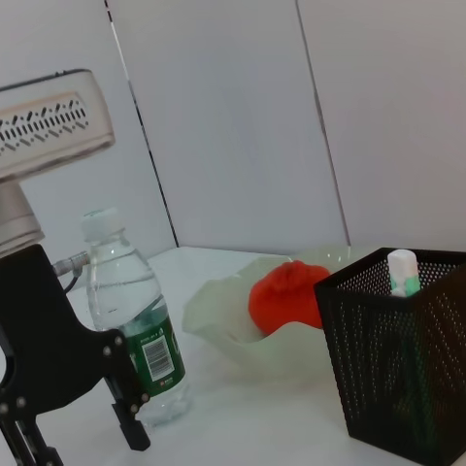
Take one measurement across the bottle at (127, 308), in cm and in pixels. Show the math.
True span ≈ 17.8 cm
Edges: (96, 210), (164, 422)
Span in the image = √((164 − 96)² + (422 − 210)²) = 223 px
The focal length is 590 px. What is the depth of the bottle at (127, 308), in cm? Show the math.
Distance from the camera = focal length × true span / span in the image = 590 × 17.8 / 223 = 47.1 cm
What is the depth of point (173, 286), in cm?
83.8
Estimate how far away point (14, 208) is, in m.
0.345
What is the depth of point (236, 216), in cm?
91.0
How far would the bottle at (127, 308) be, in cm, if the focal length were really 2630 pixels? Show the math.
Distance from the camera = focal length × true span / span in the image = 2630 × 17.8 / 223 = 209.9 cm
